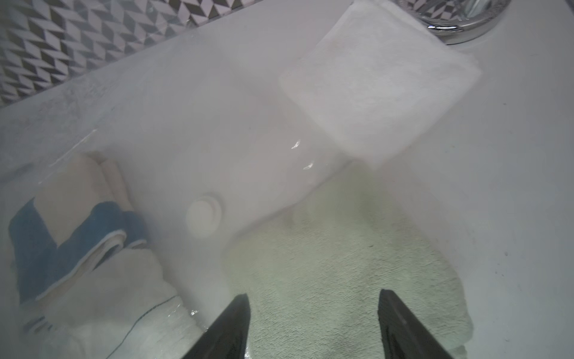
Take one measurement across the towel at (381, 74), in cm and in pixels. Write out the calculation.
Real size ≈ 17.9 cm
Opposite edges: (325, 131), (426, 30)
Size in the image = √((426 − 325)² + (131 − 30)²) = 143 px
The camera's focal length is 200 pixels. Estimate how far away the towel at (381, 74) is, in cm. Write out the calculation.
Depth = focal length × real size / size in the image = 200 × 17.9 / 143 = 25.0 cm
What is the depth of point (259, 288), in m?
0.23
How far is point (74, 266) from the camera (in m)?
0.27
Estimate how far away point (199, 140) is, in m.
0.30
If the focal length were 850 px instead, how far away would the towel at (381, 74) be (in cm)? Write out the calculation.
Depth = focal length × real size / size in the image = 850 × 17.9 / 143 = 106.4 cm
